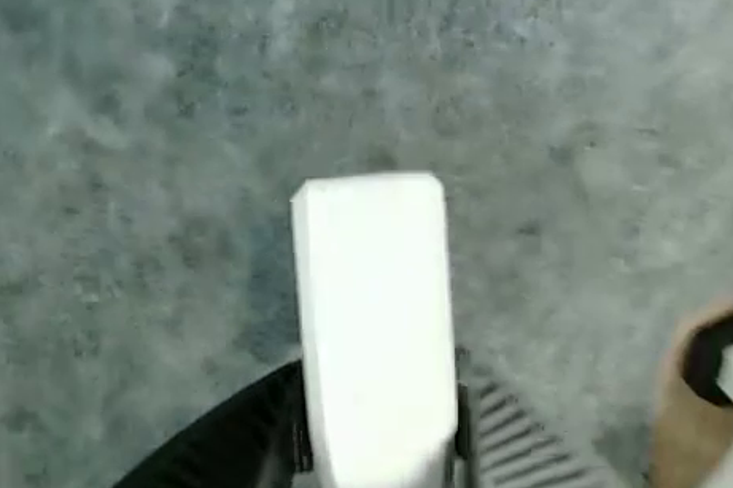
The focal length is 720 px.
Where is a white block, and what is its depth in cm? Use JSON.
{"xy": [369, 294], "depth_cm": 10.8}
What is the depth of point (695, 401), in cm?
15.9
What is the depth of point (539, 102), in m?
0.125
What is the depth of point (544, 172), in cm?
13.1
